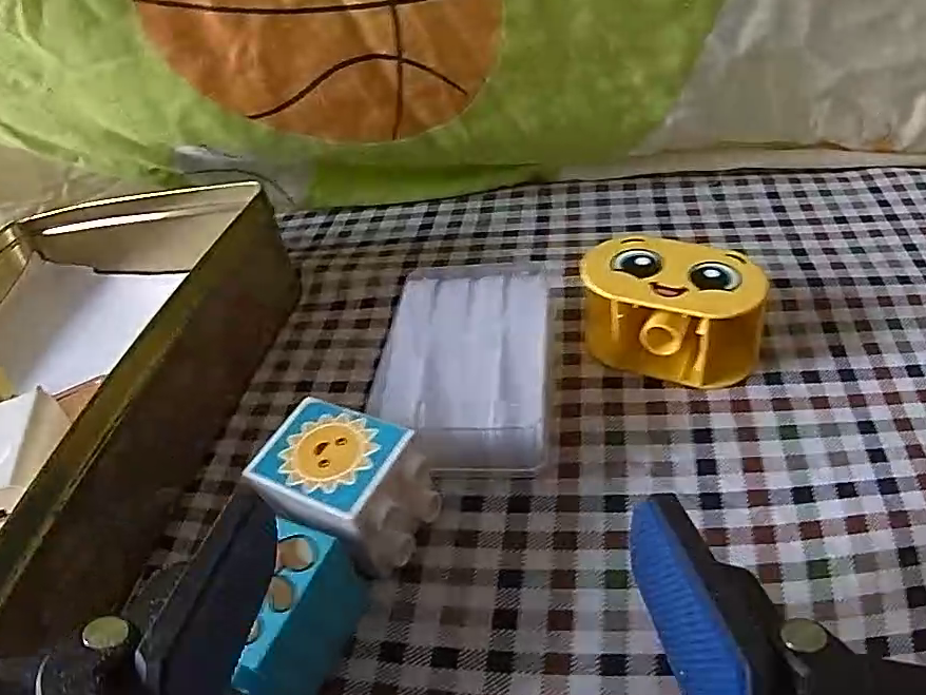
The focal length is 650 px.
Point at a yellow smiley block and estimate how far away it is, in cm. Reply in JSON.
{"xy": [668, 309], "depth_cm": 18.7}
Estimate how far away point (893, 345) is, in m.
0.192
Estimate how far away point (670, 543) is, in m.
0.093
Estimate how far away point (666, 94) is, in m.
0.252
